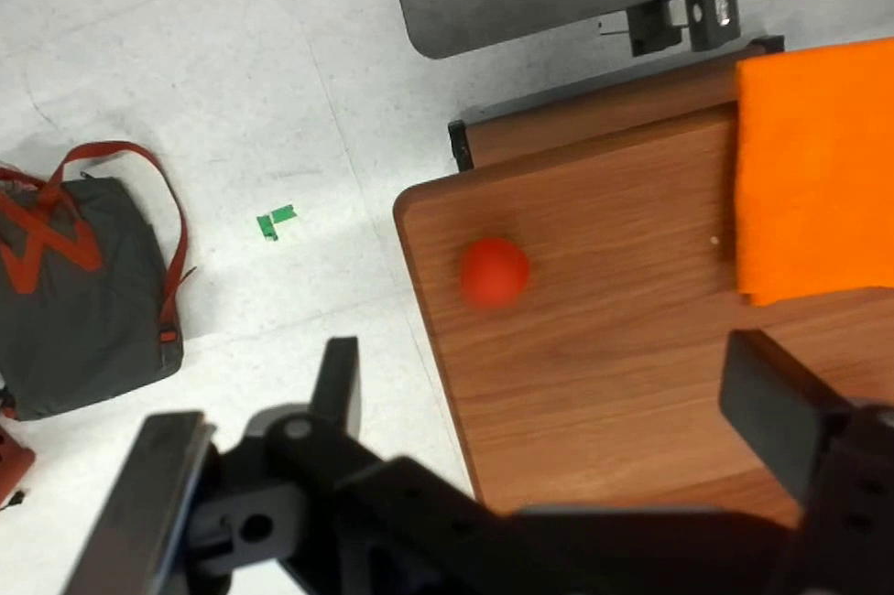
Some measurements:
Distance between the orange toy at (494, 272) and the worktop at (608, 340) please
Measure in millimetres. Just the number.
107
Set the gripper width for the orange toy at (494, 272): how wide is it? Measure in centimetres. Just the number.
4.5
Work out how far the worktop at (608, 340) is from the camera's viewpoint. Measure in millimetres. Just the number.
450
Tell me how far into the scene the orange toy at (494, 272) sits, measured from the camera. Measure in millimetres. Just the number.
397
